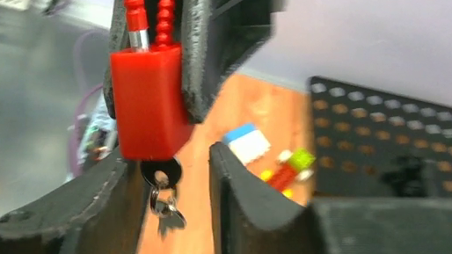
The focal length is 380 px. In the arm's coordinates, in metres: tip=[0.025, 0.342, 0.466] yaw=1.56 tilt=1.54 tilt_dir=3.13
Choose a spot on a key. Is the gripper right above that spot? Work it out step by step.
Key: pixel (160, 176)
Where the gripper would land: (175, 146)
Gap right in the image ≈ -0.009 m
Gap up in the image ≈ -0.023 m
Image right, in the arm's axes = (cos(yaw), sin(yaw)) = (cos(1.56), sin(1.56)) = (0.011, 1.000)
Image up, in the arm's axes = (-sin(yaw), cos(yaw)) = (-1.000, 0.011)
Move = gap right × image right + gap up × image up = -0.009 × (0.011, 1.000) + (-0.023) × (-1.000, 0.011) = (0.023, -0.009) m
New position = tip + move = (0.025, 0.342) + (0.023, -0.009) = (0.048, 0.333) m
Distance to move = √(0.023² + (-0.009)²) = 0.025 m
Lined up (within 0.02 m)? 0.025 ≥ 0.02, so no
